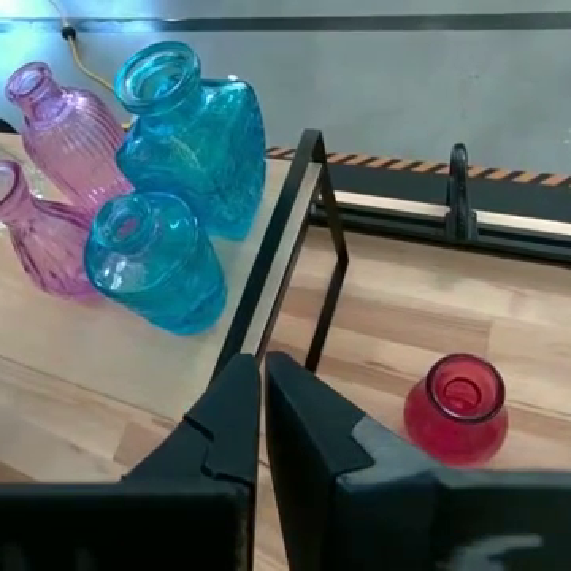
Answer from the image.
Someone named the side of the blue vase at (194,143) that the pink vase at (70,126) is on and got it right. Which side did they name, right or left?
left
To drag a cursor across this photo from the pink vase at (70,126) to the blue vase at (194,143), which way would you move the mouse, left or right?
right
